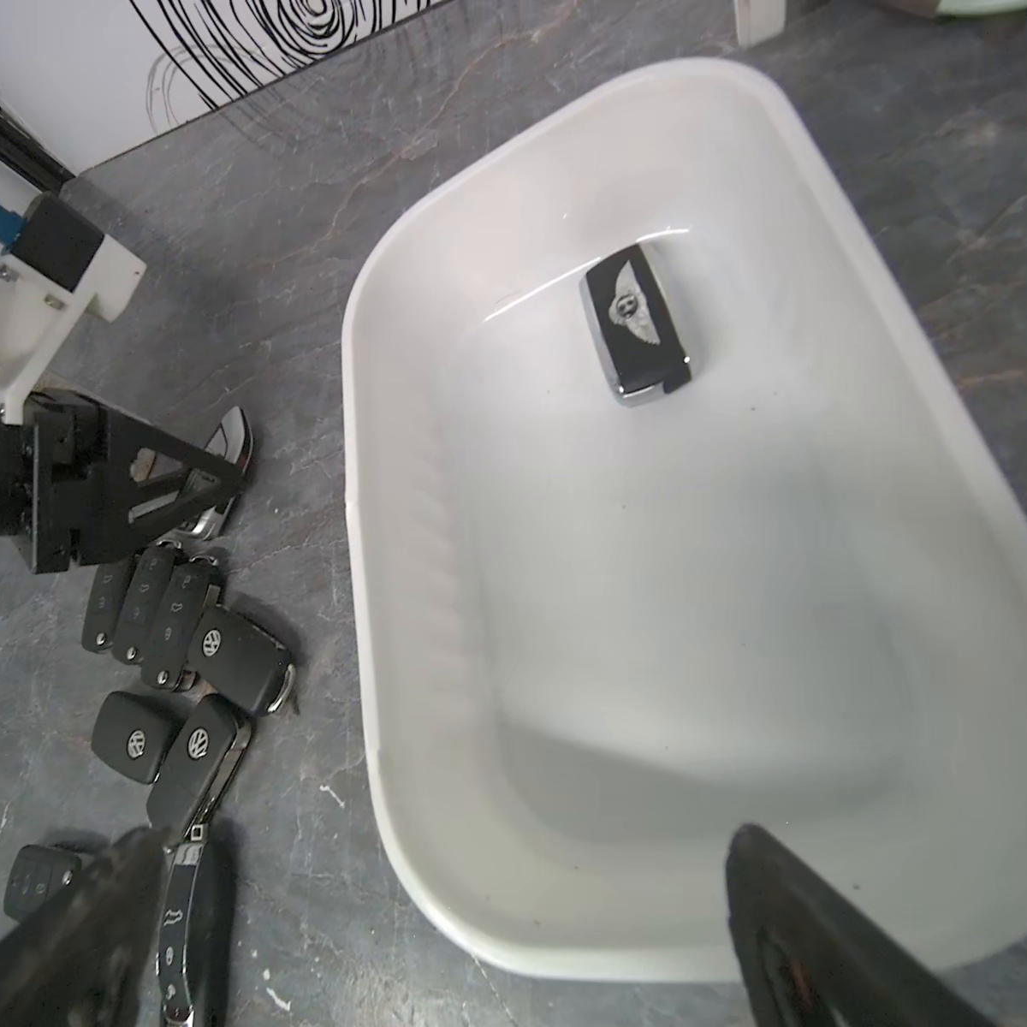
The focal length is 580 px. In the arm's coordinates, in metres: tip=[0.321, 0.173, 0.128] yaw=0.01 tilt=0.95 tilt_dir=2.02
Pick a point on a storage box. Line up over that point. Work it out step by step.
Storage box: pixel (424, 578)
Going straight down, the gripper lands at: (631, 794)
Offset right in the picture ≈ -0.064 m
Offset up in the picture ≈ 0.070 m
Picture right, in the arm's axes = (cos(yaw), sin(yaw)) = (cos(0.01), sin(0.01)) = (1.000, 0.010)
Picture up, in the arm's axes = (-sin(yaw), cos(yaw)) = (-0.010, 1.000)
Move = offset right * picture right + offset up * picture up = -0.064 * (1.000, 0.010) + 0.070 * (-0.010, 1.000) = (-0.065, 0.069) m
Target = tip + move = (0.321, 0.173) + (-0.065, 0.069) = (0.256, 0.242) m
Length of the move = sqrt((-0.065)^2 + 0.069^2) = 0.095 m
Lined up to begin with (within 0.02 m)? 0.095 >= 0.02, so no
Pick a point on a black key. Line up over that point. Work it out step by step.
Black key: pixel (638, 334)
Going straight down, the gripper lands at: (631, 794)
Offset right in the picture ≈ 0.023 m
Offset up in the picture ≈ 0.150 m
Picture right, in the arm's axes = (cos(yaw), sin(yaw)) = (cos(0.01), sin(0.01)) = (1.000, 0.010)
Picture up, in the arm's axes = (-sin(yaw), cos(yaw)) = (-0.010, 1.000)
Move = offset right * picture right + offset up * picture up = 0.023 * (1.000, 0.010) + 0.150 * (-0.010, 1.000) = (0.021, 0.150) m
Target = tip + move = (0.321, 0.173) + (0.021, 0.150) = (0.342, 0.323) m
Length of the move = sqrt(0.021^2 + 0.150^2) = 0.151 m
Lined up to begin with (within 0.02 m)? 0.151 >= 0.02, so no
